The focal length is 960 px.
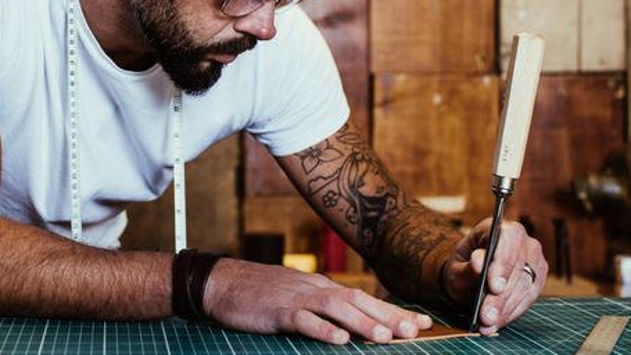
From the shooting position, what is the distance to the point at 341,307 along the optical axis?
4.79 feet

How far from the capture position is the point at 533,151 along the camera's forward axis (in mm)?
3298

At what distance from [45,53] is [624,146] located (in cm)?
201

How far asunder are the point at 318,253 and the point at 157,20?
156cm

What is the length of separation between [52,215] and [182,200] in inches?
11.8

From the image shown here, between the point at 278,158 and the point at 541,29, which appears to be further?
the point at 541,29

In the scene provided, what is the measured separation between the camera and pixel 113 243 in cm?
230

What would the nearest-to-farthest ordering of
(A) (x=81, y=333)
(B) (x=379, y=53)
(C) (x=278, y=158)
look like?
1. (A) (x=81, y=333)
2. (C) (x=278, y=158)
3. (B) (x=379, y=53)

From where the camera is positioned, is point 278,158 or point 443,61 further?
point 443,61

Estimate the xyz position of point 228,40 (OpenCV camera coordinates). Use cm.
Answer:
(-16, -25, 178)

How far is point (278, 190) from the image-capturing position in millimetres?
3154

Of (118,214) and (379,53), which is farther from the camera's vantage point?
(379,53)

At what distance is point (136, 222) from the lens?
310 cm

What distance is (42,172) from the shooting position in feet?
6.21

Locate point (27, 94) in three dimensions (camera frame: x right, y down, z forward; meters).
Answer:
(-0.56, -0.16, 1.82)

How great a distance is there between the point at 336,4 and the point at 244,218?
29.8 inches

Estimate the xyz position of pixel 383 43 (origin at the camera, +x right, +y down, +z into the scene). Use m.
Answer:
(0.22, -0.44, 3.17)

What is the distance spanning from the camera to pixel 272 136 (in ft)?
7.17

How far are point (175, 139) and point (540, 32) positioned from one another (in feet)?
5.55

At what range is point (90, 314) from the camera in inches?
59.7

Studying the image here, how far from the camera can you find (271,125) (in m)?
2.17

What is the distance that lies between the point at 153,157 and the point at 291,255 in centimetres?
116

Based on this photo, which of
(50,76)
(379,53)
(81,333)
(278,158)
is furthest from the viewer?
(379,53)
